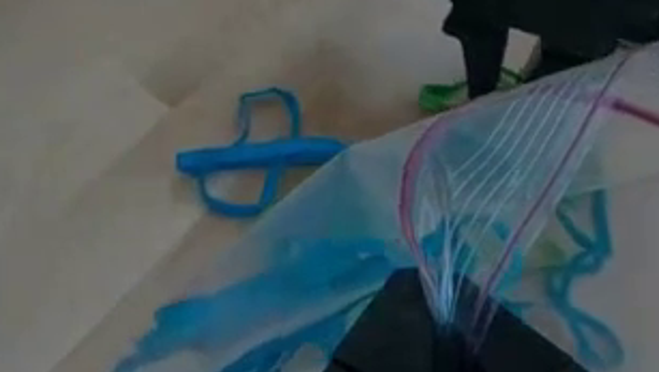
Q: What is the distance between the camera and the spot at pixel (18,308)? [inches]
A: Depth: 10.1 in.
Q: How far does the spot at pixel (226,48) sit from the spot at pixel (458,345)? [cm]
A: Roughly 28.2 cm.
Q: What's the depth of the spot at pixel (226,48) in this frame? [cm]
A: 34.0 cm.
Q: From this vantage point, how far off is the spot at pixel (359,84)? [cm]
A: About 35.3 cm.
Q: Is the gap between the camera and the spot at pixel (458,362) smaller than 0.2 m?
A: yes
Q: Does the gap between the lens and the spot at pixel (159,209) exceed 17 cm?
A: yes
